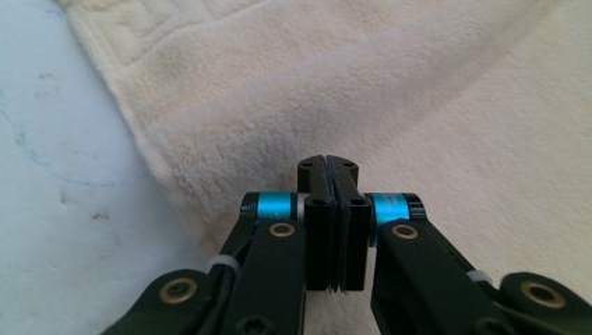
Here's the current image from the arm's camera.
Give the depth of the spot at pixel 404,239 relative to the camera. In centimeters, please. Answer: 7.0cm
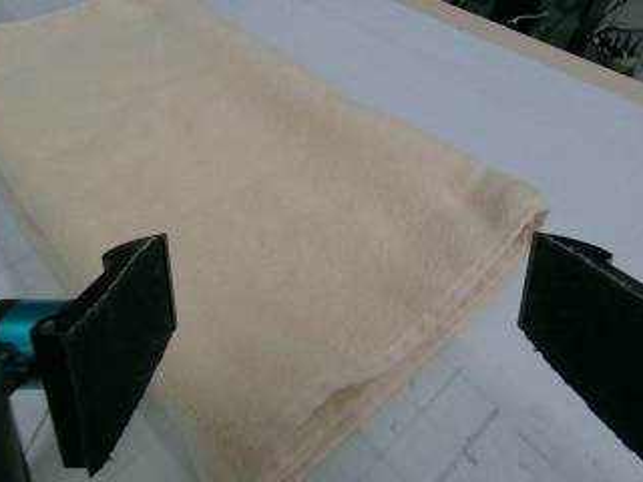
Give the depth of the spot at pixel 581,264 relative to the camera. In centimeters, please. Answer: 8.4cm
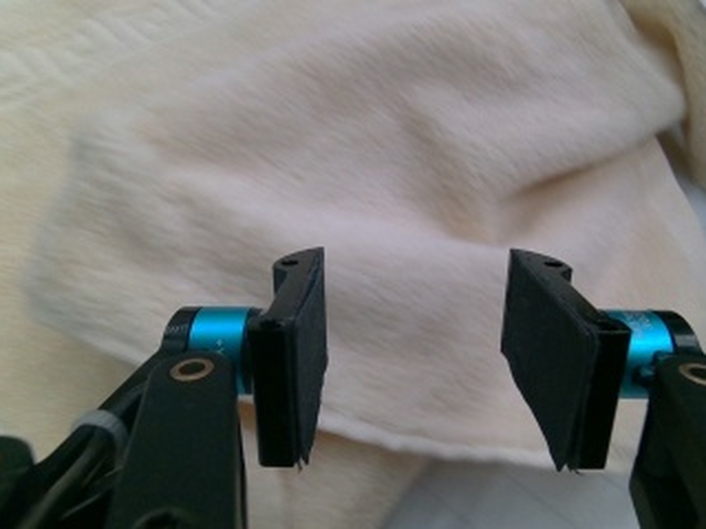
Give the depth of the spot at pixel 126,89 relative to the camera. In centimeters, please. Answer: 24.3cm
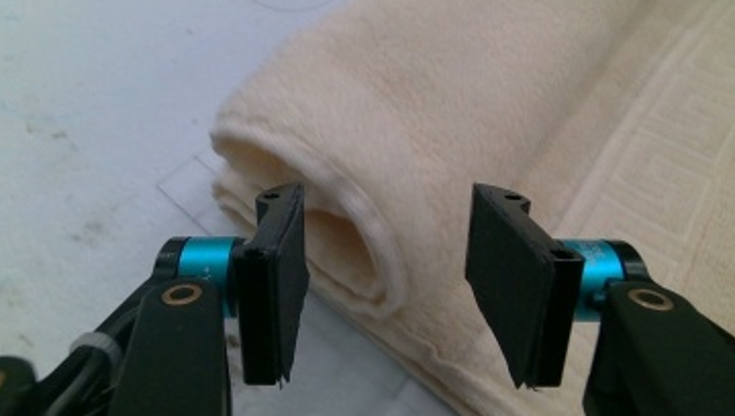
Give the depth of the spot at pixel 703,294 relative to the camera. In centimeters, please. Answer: 16.4cm
